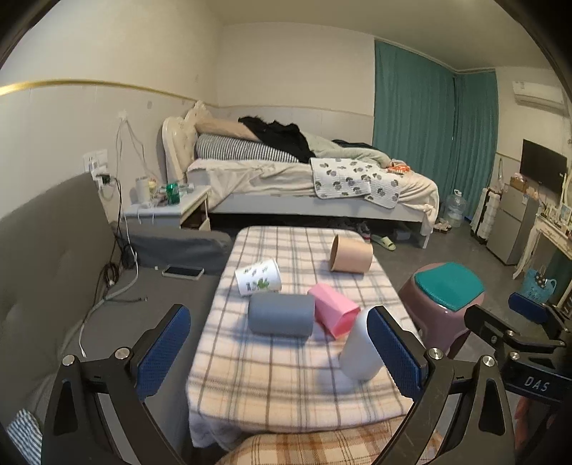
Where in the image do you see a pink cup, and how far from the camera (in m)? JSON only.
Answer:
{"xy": [333, 309], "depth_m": 0.328}

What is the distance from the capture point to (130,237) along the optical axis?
764 millimetres

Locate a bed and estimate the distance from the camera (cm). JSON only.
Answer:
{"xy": [304, 179], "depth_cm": 142.3}

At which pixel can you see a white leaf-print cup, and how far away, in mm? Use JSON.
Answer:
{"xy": [258, 277], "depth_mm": 403}

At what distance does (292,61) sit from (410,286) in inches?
114.82

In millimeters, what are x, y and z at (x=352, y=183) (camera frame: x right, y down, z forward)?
(503, -417, 1389)

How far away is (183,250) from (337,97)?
106.71 inches

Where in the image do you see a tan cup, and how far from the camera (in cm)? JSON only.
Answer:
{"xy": [350, 255], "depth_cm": 46.5}

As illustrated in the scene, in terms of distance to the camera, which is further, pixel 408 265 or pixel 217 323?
pixel 408 265

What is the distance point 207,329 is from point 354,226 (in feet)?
5.264

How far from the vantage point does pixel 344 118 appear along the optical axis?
2440 millimetres

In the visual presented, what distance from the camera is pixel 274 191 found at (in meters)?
1.436

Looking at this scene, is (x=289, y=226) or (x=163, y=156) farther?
(x=289, y=226)

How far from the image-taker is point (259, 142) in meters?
1.515

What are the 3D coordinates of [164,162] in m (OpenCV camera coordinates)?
(-0.814, -0.594, 1.351)

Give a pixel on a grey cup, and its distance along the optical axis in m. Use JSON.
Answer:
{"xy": [281, 314], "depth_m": 0.314}

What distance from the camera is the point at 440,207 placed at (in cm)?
250.3

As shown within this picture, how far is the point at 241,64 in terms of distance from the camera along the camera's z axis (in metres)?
2.099

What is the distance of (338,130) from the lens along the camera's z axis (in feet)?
8.262

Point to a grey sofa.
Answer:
(53, 258)

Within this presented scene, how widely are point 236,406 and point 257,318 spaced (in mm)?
137

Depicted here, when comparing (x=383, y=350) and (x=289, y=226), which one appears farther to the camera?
(x=289, y=226)

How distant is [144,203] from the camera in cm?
101.2
